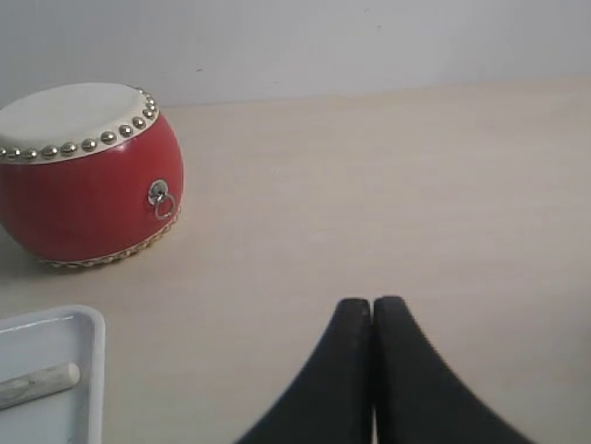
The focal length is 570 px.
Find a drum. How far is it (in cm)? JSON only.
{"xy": [83, 173], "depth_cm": 37.8}
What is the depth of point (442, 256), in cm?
41.9
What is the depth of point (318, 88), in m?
0.680
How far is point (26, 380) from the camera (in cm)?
33.0
